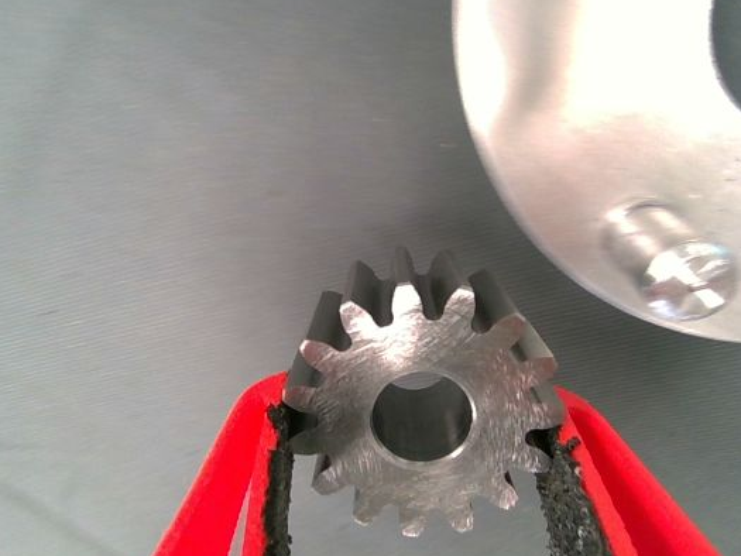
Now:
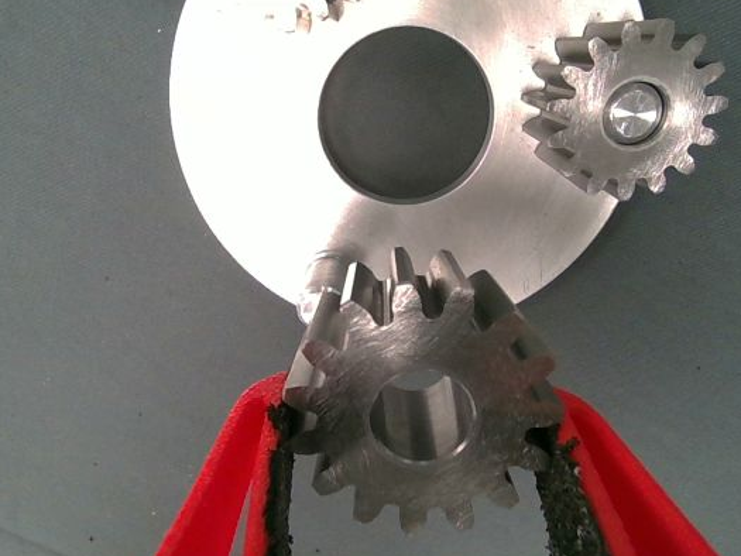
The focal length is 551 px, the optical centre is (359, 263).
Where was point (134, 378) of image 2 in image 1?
[279, 336]
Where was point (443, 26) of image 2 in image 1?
out of view
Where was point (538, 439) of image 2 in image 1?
on the gripper
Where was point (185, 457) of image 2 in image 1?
hidden
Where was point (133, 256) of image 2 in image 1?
[326, 152]
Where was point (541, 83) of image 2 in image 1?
out of view
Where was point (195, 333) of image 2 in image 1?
hidden
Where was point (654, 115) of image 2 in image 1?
out of view
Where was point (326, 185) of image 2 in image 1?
[686, 76]
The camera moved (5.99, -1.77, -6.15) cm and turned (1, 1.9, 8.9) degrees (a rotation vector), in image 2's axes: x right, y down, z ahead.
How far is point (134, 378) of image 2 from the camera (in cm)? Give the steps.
In image 1: (279, 336)
Lens distortion: small
Without the rotation = (279, 336) rotated by (-1, -1.9, -8.9) degrees = (273, 359)
Parallax in x = 273 - 134 = 139 px
Pixels from centre = 273 - 359 = -86 px
Depth = (focal length * move right - pixels from centre * move ahead) / parallax = (551 * 5.99 - (-86) * (-6.15)) / 139 = (3300.49 - 528.9) / 139 = 2771.59 / 139 = 19.9 cm
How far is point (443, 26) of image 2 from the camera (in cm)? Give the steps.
In image 1: out of view, so can't triangulate
Depth ~ 14.7 cm
